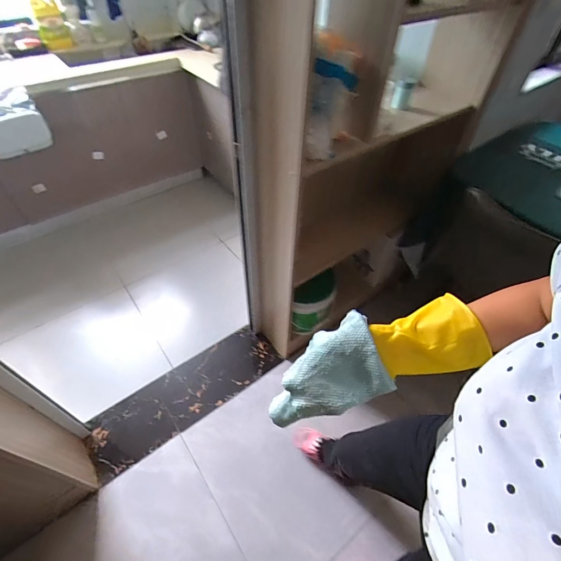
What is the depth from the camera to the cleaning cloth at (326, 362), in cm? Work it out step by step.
Edges: (268, 407), (380, 357)
Actual size across the view ≈ 18.3 cm
Size in pixels = √((380 - 268)² + (407 - 357)²) = 123 px
Focal length ≈ 320 px
Depth = focal length × actual size / size in pixels = 320 × 18.3 / 123 = 47.6 cm
